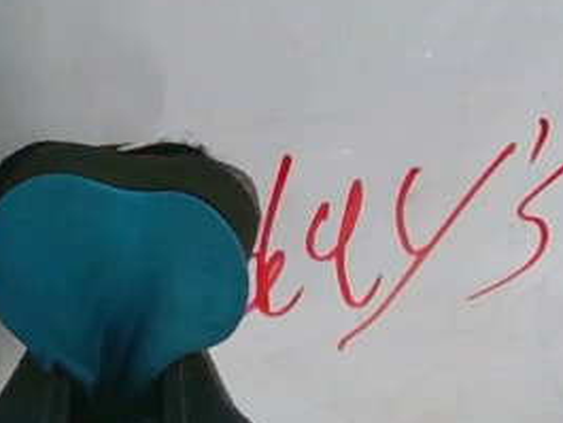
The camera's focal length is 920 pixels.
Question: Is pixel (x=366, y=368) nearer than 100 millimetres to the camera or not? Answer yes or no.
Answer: no

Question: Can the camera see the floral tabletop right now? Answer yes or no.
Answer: no

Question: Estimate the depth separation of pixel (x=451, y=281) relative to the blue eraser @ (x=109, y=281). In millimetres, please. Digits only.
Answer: 95

